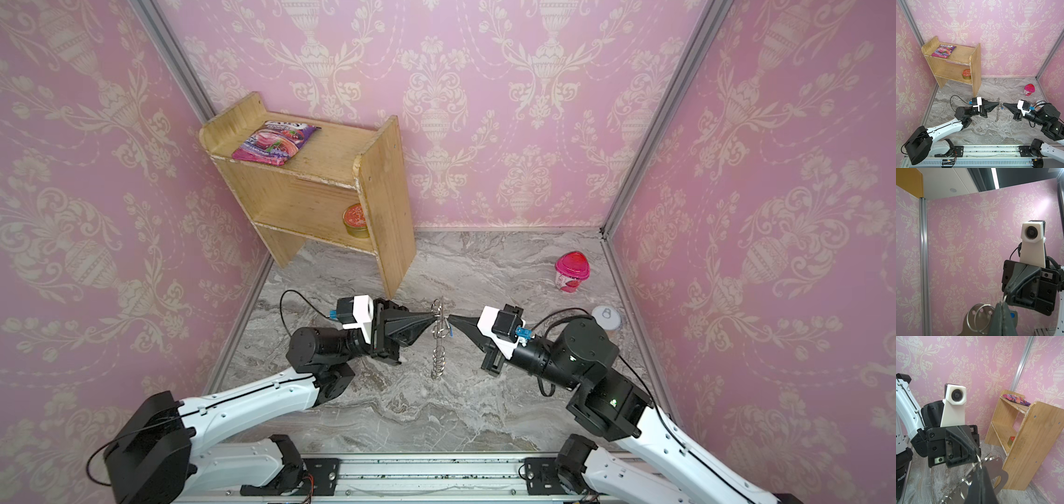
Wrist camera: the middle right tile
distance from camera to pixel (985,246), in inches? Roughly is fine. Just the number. 29
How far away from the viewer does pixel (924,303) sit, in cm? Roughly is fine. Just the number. 80
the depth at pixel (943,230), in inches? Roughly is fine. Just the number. 32
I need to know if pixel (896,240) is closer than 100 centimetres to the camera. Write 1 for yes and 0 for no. 1
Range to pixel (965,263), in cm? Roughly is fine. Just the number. 76
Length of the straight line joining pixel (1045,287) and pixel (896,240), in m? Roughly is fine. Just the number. 0.79
